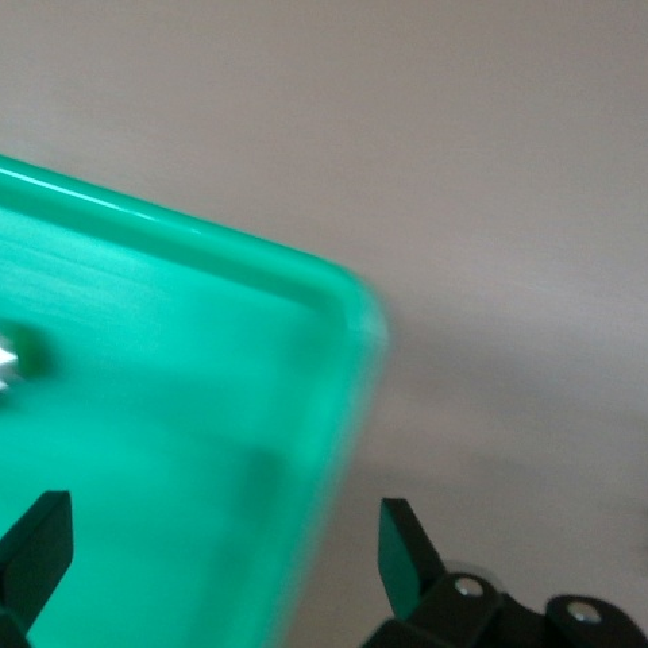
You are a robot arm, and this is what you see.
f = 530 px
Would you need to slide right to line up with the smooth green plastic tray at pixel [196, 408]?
No.
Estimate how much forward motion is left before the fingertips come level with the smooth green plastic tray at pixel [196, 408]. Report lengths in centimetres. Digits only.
8.1
